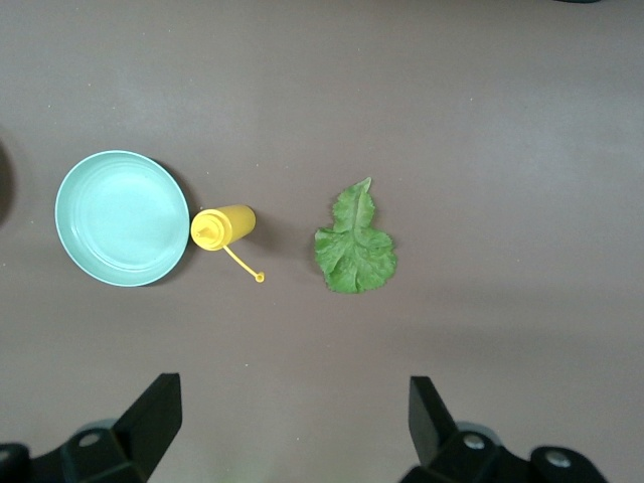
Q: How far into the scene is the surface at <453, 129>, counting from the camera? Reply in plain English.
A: That's 55.1 cm.
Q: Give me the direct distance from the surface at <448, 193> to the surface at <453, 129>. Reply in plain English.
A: They're about 9.1 cm apart.
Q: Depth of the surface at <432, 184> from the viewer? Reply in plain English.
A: The depth is 56.4 cm.
